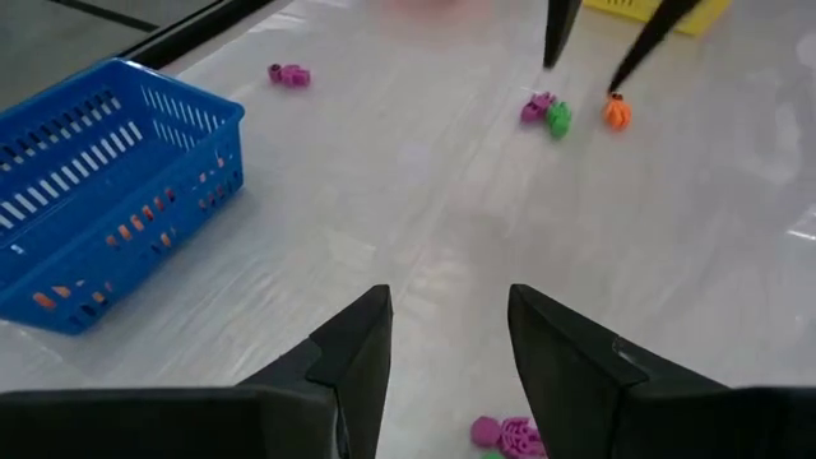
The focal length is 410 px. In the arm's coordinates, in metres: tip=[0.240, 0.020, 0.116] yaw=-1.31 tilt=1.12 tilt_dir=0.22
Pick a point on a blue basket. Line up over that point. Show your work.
Blue basket: pixel (120, 144)
Going straight down, the gripper lands at: (417, 435)
Gap right in the image ≈ -0.188 m
Gap up in the image ≈ 0.158 m
Image right, in the arm's axes = (cos(yaw), sin(yaw)) = (cos(-1.31), sin(-1.31)) = (0.258, -0.966)
Image up, in the arm's axes = (-sin(yaw), cos(yaw)) = (0.966, 0.258)
Move = gap right * image right + gap up * image up = -0.188 * (0.258, -0.966) + 0.158 * (0.966, 0.258) = (0.104, 0.222) m
Target = tip + move = (0.240, 0.020) + (0.104, 0.222) = (0.344, 0.242) m
Distance to move = sqrt(0.104^2 + 0.222^2) = 0.245 m
Lined up before moving (within 0.02 m)? 0.245 >= 0.02, so no
